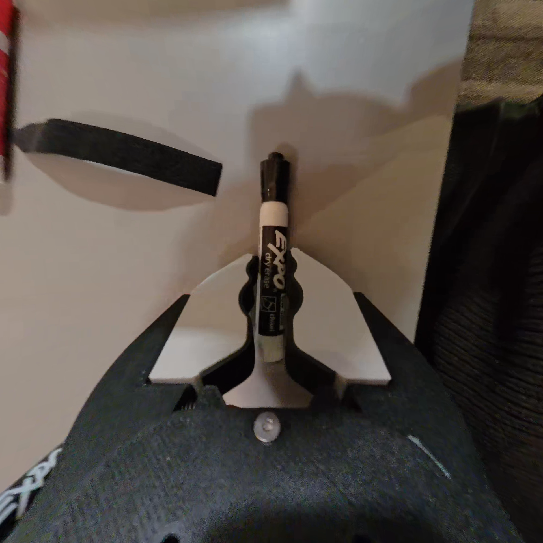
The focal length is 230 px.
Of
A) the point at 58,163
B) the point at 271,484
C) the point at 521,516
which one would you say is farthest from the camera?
the point at 58,163

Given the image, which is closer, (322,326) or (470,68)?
(322,326)

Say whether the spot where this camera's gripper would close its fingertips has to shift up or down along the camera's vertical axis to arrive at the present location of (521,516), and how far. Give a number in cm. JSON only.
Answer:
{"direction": "down", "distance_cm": 14.1}

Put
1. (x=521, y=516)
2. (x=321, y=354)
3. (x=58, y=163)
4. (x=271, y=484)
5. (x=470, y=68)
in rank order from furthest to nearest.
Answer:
(x=470, y=68) → (x=58, y=163) → (x=521, y=516) → (x=321, y=354) → (x=271, y=484)

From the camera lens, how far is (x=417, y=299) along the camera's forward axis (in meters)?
0.141

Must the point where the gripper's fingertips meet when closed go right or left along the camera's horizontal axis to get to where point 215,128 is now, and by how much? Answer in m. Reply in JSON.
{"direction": "left", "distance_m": 0.034}

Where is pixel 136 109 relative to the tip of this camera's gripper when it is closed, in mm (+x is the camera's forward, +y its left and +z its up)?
(4, 87, 97)

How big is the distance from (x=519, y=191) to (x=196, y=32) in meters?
0.238

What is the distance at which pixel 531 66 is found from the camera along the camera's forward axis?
73.2 centimetres

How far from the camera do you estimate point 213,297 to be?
0.092 m

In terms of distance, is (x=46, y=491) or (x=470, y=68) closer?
(x=46, y=491)

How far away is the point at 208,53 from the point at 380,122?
0.376 ft

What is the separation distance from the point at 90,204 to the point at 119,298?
6.7 cm

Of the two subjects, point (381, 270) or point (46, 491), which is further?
point (381, 270)

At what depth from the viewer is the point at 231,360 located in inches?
2.71

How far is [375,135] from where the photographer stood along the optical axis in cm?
13.7

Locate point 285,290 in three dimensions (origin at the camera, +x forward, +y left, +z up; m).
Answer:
(0.138, -0.008, -0.012)

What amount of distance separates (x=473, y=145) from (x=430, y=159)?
0.300 ft

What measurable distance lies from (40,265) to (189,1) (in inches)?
7.86

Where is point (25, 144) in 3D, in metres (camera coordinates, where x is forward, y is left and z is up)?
(0.153, 0.166, 0.085)

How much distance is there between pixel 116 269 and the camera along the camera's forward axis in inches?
6.19

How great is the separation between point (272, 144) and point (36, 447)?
278 millimetres

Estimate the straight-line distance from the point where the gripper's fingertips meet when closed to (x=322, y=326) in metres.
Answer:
0.073

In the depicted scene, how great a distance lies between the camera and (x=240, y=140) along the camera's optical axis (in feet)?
0.474

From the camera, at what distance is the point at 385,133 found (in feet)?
0.448

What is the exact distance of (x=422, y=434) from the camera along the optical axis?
5.2 cm

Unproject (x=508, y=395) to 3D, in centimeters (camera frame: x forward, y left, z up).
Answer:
(12.5, -13.0, -6.8)
